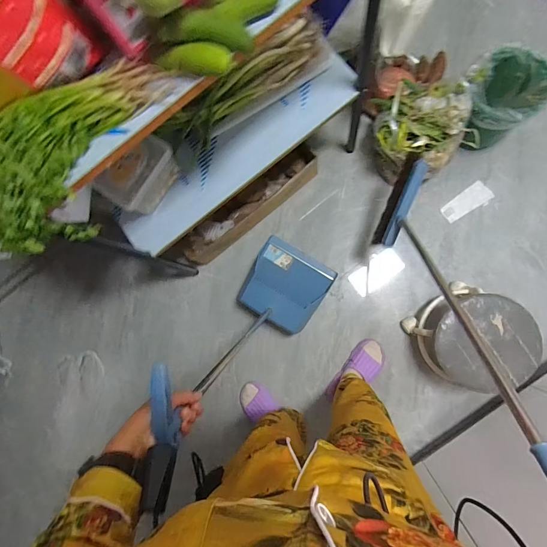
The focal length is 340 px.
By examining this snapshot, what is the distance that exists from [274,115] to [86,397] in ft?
3.96

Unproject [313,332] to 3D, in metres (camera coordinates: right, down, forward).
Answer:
(0.150, 0.219, 1.240)

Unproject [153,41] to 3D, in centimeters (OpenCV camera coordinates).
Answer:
(-17.6, -34.1, 49.2)

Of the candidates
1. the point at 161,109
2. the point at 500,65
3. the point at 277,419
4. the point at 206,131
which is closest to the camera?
the point at 161,109

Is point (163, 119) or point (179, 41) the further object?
point (163, 119)

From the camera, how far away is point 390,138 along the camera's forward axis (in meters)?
1.05

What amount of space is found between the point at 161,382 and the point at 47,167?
380 mm

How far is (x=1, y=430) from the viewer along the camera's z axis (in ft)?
4.76

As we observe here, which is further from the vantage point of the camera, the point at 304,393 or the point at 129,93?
the point at 304,393

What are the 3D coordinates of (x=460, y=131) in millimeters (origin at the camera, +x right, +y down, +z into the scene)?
(566, -428, 1012)

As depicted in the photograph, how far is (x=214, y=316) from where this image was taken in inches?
50.52

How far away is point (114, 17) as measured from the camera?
46.5 cm

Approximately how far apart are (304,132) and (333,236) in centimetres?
43.4

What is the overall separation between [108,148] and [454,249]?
1.15 metres

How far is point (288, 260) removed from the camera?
1.14m

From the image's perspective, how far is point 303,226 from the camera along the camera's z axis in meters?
1.30

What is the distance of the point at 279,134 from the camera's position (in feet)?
3.19

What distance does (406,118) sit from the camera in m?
1.03

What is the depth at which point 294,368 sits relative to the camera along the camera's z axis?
1243 millimetres

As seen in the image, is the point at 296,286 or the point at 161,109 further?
the point at 296,286

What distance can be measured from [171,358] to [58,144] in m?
0.93

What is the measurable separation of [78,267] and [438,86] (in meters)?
1.46

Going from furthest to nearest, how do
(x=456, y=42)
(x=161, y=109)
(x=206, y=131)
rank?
(x=456, y=42), (x=206, y=131), (x=161, y=109)
